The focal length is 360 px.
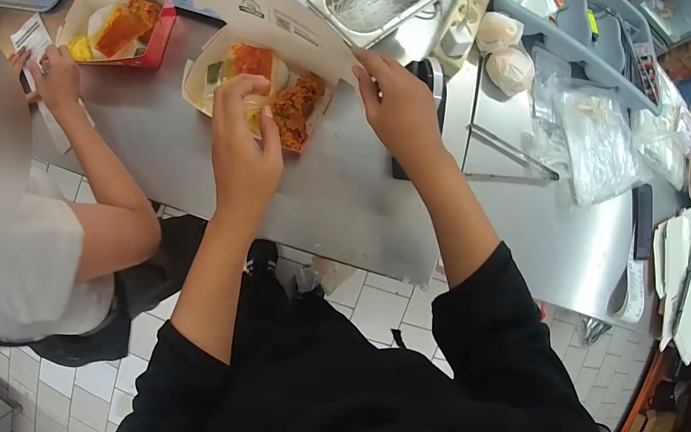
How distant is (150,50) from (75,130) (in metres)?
0.165

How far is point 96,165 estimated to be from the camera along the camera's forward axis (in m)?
0.377

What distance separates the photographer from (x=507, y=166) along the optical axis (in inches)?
22.45

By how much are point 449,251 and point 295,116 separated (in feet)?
0.848

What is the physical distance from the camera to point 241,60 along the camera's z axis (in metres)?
0.448

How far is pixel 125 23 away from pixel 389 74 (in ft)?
1.335

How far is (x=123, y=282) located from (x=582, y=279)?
32.42 inches

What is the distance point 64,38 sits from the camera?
39.9 centimetres

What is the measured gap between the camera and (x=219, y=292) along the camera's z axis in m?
0.326

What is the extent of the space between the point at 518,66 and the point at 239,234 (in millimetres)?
525

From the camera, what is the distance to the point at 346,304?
4.515ft

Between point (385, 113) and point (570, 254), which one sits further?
point (570, 254)

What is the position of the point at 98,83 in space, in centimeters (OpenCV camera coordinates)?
(-41.9, -23.4, 49.1)

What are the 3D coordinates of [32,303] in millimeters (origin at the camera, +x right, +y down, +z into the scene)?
(-239, 74, 198)

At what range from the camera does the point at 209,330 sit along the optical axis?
324mm

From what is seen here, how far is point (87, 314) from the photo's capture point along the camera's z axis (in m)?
0.375

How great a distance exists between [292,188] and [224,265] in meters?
0.318

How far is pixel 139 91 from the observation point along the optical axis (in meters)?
0.503

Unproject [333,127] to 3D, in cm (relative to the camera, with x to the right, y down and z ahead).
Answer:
(-1.7, -14.1, 56.9)
